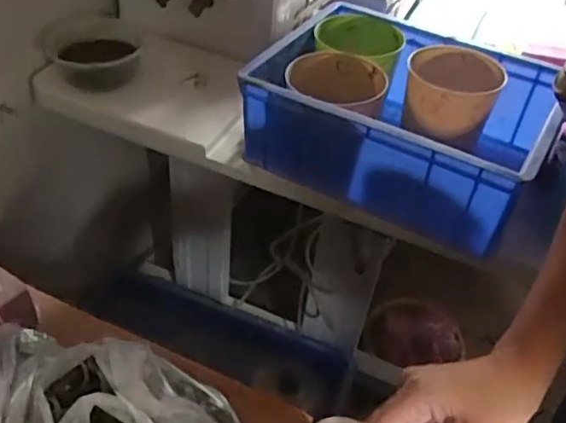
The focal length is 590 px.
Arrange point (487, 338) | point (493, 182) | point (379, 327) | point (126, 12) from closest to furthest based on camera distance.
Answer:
1. point (493, 182)
2. point (126, 12)
3. point (379, 327)
4. point (487, 338)

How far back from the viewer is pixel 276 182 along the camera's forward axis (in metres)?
0.737

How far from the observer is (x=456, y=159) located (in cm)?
57.9

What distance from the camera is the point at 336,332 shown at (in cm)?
109.7

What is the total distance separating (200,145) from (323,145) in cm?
19.0

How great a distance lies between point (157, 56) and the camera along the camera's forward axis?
0.900m

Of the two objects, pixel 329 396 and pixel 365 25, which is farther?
pixel 329 396

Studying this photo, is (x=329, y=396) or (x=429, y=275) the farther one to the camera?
(x=429, y=275)

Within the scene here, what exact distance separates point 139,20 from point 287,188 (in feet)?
1.324

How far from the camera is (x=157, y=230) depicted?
126.8cm

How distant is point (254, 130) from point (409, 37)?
23.2 centimetres

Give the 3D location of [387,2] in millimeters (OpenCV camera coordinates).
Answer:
(148, -298, 839)

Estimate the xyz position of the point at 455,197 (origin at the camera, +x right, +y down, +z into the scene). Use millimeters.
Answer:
(176, -14, 603)

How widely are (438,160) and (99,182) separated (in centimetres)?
74.0

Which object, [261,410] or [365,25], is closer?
[261,410]

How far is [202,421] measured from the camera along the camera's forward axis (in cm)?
37.9

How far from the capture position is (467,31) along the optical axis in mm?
1345

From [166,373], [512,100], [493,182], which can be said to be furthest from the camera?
[512,100]

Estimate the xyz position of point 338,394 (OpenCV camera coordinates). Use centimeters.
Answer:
(10.6, 35.0, 112.9)

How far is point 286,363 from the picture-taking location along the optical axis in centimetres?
120.9

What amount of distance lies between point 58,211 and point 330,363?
0.604 m

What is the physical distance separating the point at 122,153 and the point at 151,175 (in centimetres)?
8.8

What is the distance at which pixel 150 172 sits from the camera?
1.176 meters
